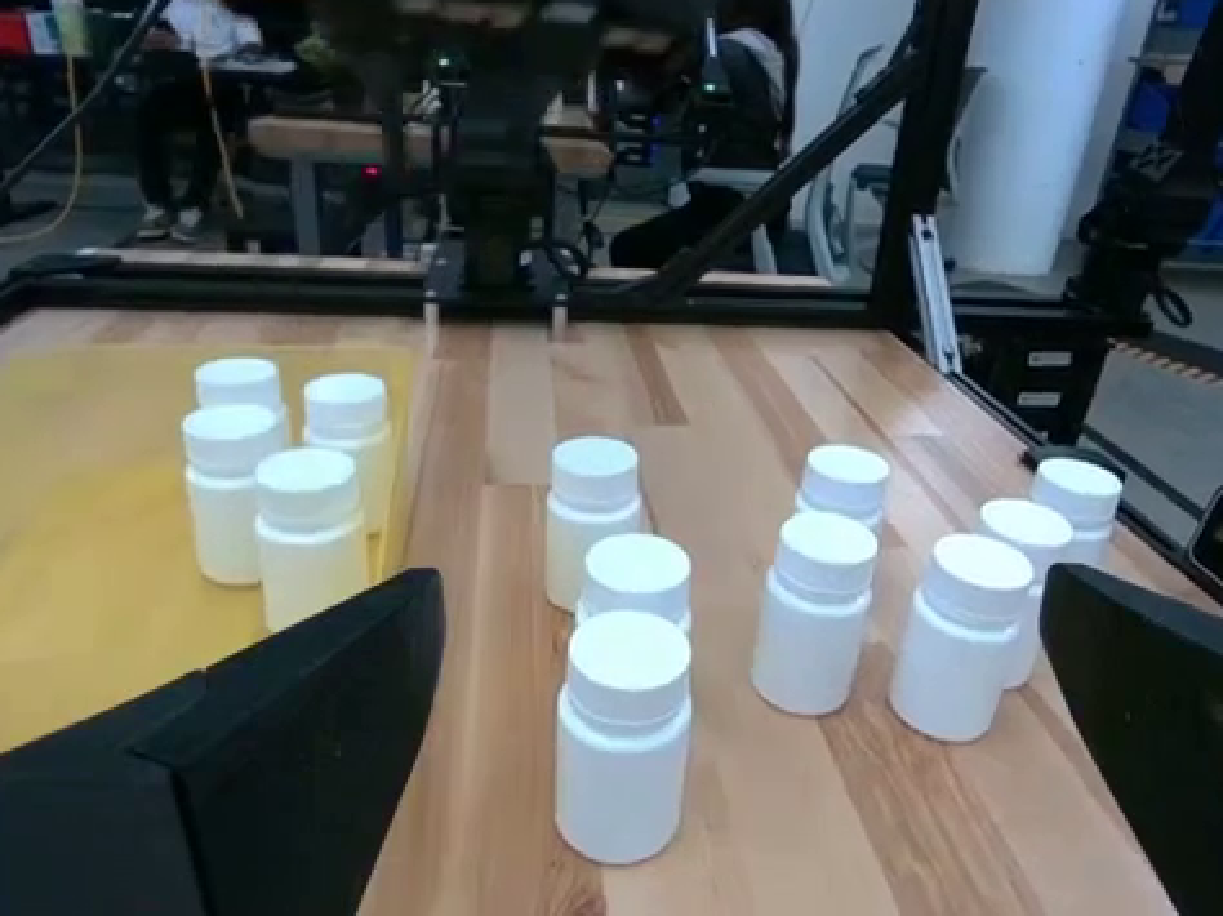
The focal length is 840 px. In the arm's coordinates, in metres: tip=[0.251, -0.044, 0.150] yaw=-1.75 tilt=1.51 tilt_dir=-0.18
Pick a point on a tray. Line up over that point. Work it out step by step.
Tray: pixel (125, 543)
Going straight down, the gripper lands: below the image
Gap right in the image: about -0.253 m
Gap up in the image: about 0.240 m
Image right, in the arm's axes = (cos(yaw), sin(yaw)) = (cos(-1.75), sin(-1.75)) = (-0.178, -0.984)
Image up, in the arm's axes = (-sin(yaw), cos(yaw)) = (0.984, -0.178)
Move = gap right * image right + gap up * image up = -0.253 * (-0.178, -0.984) + 0.240 * (0.984, -0.178) = (0.281, 0.206) m
Goal = tip + move = (0.251, -0.044) + (0.281, 0.206) = (0.532, 0.162) m
Length of the move = sqrt(0.281^2 + 0.206^2) = 0.348 m
Already lined up (within 0.02 m)? 0.348 >= 0.02, so no
